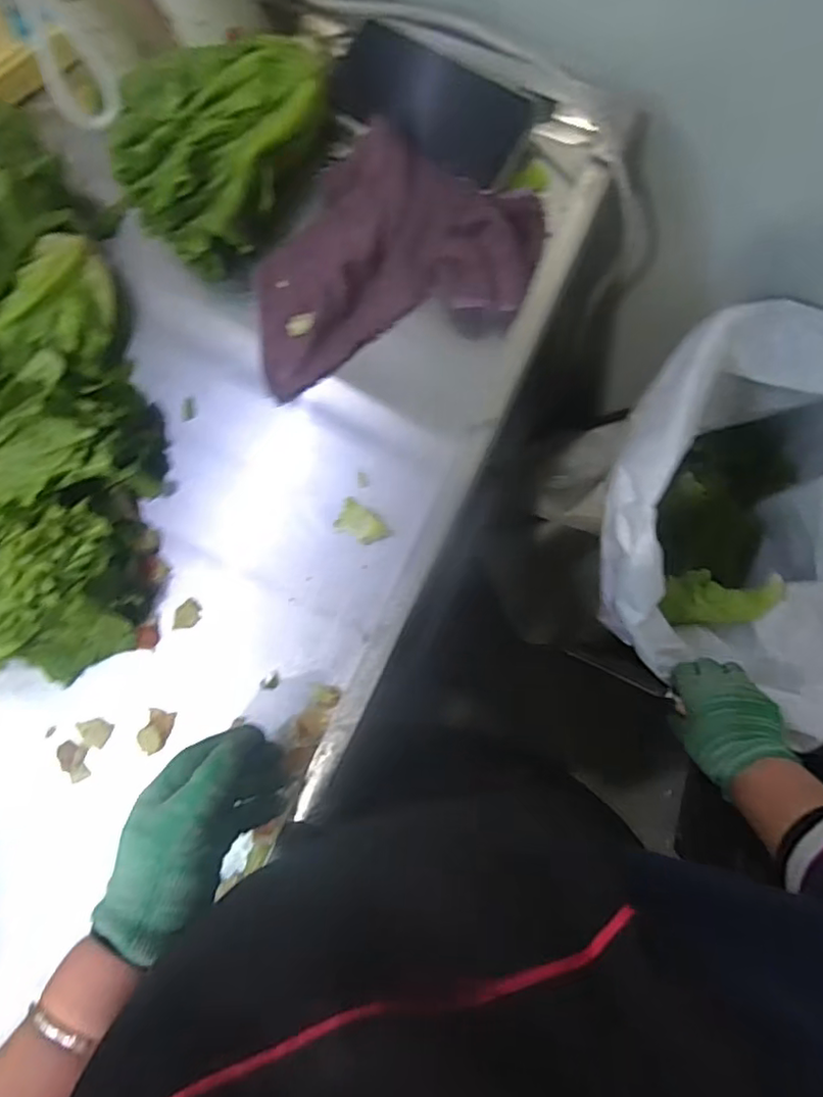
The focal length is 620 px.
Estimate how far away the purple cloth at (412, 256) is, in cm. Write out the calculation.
Opposite edges: (257, 266), (537, 266)
Actual span ≈ 20.5 cm
Span in the image = 537 - 257 = 280 px
Depth = focal length · actual span / span in the image = 620 · 20.5 / 280 = 45.4 cm
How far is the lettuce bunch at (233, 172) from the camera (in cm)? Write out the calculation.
Opposite edges: (219, 44), (219, 280)
Actual span ≈ 17.3 cm
Span in the image = 280 - 44 = 236 px
Depth = focal length · actual span / span in the image = 620 · 17.3 / 236 = 45.4 cm
